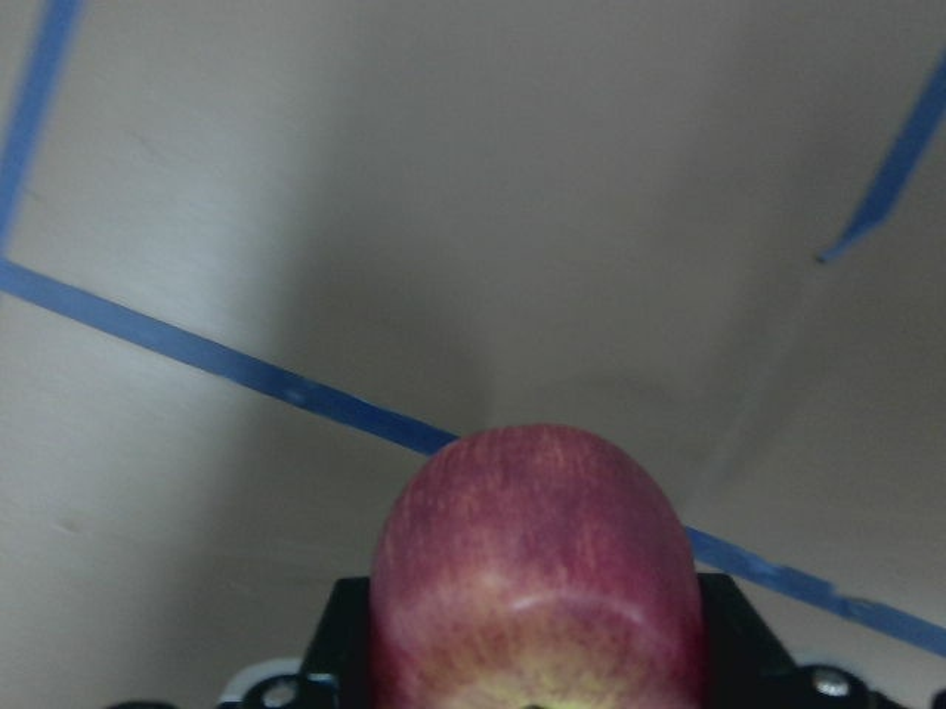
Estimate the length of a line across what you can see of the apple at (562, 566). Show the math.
Physical size ≈ 6.4 cm
Opposite edges: (373, 566), (693, 566)
Size in pixels = 693 − 373 = 320 px
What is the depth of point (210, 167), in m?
0.20
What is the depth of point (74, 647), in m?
0.24
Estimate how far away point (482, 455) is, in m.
0.14
